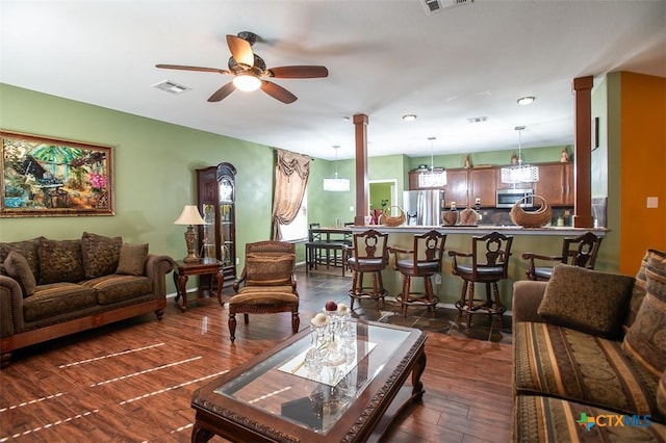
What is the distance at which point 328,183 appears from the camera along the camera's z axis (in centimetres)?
693

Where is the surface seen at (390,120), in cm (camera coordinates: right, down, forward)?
(85, -148, 480)

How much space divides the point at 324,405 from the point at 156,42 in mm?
2808

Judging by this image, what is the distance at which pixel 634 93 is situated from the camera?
3227mm

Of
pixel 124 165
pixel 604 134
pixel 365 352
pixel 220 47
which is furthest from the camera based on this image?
pixel 124 165

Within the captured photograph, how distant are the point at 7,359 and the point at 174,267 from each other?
1704 mm

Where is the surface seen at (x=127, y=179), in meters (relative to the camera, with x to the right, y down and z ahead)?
(-2.70, -0.55, 4.31)

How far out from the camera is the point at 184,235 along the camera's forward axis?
4758 millimetres

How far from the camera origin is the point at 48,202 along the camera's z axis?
3.64m

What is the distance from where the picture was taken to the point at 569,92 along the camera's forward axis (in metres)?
3.70

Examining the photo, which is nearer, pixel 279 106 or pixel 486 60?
pixel 486 60

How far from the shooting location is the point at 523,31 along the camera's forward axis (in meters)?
2.45

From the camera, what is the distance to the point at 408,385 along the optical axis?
7.56 feet

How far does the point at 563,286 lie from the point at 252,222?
5.08m

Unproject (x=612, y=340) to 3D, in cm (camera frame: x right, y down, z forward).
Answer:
(162, 69, 190)

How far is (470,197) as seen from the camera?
725cm

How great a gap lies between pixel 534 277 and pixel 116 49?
165 inches

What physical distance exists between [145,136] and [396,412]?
4.52 meters

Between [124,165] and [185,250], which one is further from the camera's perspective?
[185,250]

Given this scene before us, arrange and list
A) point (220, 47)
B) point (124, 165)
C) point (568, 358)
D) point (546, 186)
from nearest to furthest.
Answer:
point (568, 358) → point (220, 47) → point (124, 165) → point (546, 186)

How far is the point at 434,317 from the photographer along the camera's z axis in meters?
3.72

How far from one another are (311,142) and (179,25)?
408cm

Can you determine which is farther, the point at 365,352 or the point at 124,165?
the point at 124,165
